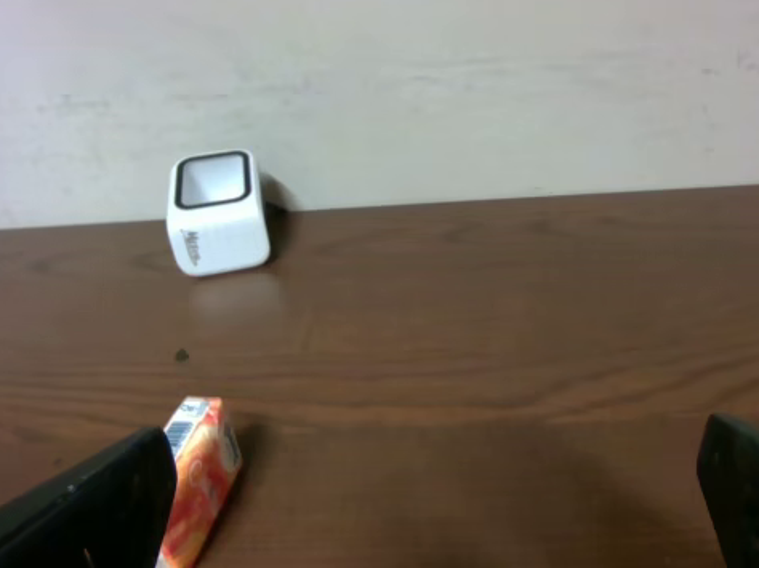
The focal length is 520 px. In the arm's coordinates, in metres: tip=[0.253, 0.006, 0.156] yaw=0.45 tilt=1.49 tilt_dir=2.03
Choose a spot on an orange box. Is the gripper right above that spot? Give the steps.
Orange box: at (199, 431)
Spot straight below the gripper: below the image
Gap right in the image ≈ -0.123 m
Gap up in the image ≈ 0.120 m
Image right, in the arm's axes = (cos(yaw), sin(yaw)) = (cos(0.45), sin(0.45)) = (0.900, 0.435)
Image up, in the arm's axes = (-sin(yaw), cos(yaw)) = (-0.435, 0.900)
Move = gap right × image right + gap up × image up = -0.123 × (0.900, 0.435) + 0.120 × (-0.435, 0.900) = (-0.163, 0.054) m
Goal = tip + move = (0.253, 0.006) + (-0.163, 0.054) = (0.090, 0.060) m
Length of the move = √((-0.163)² + 0.054²) = 0.172 m
Lined up (within 0.02 m)? 0.172 ≥ 0.02, so no
